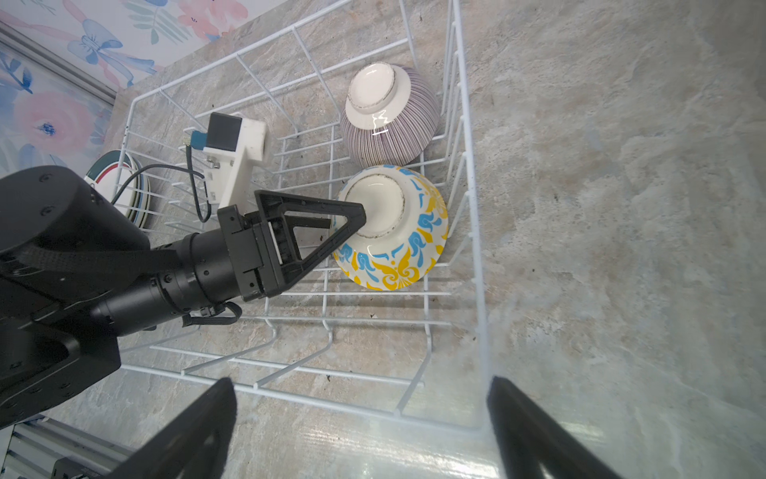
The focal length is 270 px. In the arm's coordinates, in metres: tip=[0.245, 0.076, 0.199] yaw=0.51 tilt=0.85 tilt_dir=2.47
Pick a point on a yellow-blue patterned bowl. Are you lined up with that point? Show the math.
Yellow-blue patterned bowl: at (395, 248)
Spot straight below the gripper: (436, 350)
Error right in the picture: about -0.016 m
Error up in the picture: about 0.079 m
Picture right, in the arm's axes = (cos(yaw), sin(yaw)) = (cos(0.51), sin(0.51)) = (0.873, 0.488)
Picture up, in the arm's axes = (-sin(yaw), cos(yaw)) = (-0.488, 0.873)
Move = error right * picture right + error up * picture up = -0.016 * (0.873, 0.488) + 0.079 * (-0.488, 0.873) = (-0.053, 0.061) m
Goal = tip + move = (0.245, 0.076) + (-0.053, 0.061) = (0.192, 0.137) m
Distance to move = sqrt((-0.053)^2 + 0.061^2) = 0.081 m
Lined up (within 0.02 m)? 0.081 >= 0.02, so no
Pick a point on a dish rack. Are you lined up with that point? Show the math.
Dish rack: at (301, 173)
Spot straight below the gripper: (436, 350)
Error right in the picture: about -0.168 m
Error up in the picture: about 0.218 m
Picture right, in the arm's axes = (cos(yaw), sin(yaw)) = (cos(0.51), sin(0.51)) = (0.873, 0.488)
Picture up, in the arm's axes = (-sin(yaw), cos(yaw)) = (-0.488, 0.873)
Move = error right * picture right + error up * picture up = -0.168 * (0.873, 0.488) + 0.218 * (-0.488, 0.873) = (-0.253, 0.108) m
Goal = tip + move = (0.245, 0.076) + (-0.253, 0.108) = (-0.008, 0.184) m
Distance to move = sqrt((-0.253)^2 + 0.108^2) = 0.275 m
Lined up (within 0.02 m)? 0.275 >= 0.02, so no
